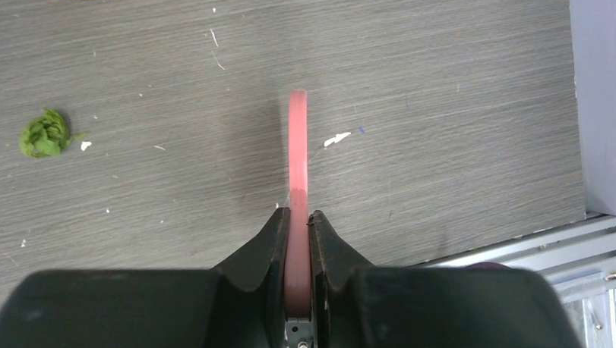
Operator: I want to know how far point 242,242 is from the camera. (Unit: millimeters) No need to be exact. Answer in JSON.
Robot: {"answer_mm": 326}
Operator: Please identify which of point 503,99 and point 24,111 is nearest the camera. Answer in JSON.
Robot: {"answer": "point 24,111"}
Operator: Quick one: depth of point 115,146? (Unit: millimeters) No need to be exact. Answer in JSON.
Robot: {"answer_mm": 298}
Operator: Is point 255,193 in excess of 200 mm from the lens? Answer in JSON.
Robot: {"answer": true}
Operator: So how far is point 255,193 from point 503,99? (Unit: millimeters) No need to be exact. Answer in JSON.
Robot: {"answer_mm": 283}
